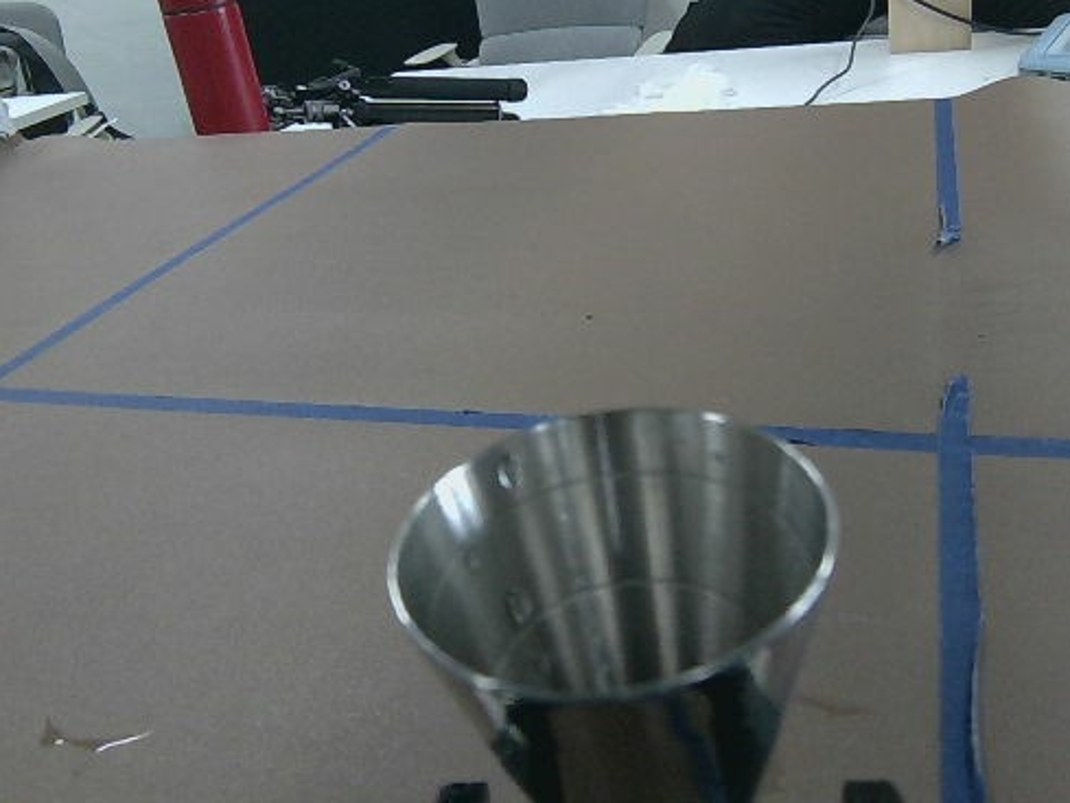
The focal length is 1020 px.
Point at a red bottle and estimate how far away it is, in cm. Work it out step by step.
Pixel: (202, 9)
Edges: (179, 63), (249, 44)
Apparent size = sqrt((249 - 179)^2 + (63 - 44)^2) = 73 px
Real size: about 6.0 cm
Distance = focal length * real size / apparent size = 1020 * 6.0 / 73 = 83.8 cm
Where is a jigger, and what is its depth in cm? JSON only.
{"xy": [609, 583], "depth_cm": 13.1}
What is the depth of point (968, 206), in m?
0.489
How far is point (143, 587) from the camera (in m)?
0.301
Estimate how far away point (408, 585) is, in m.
0.110
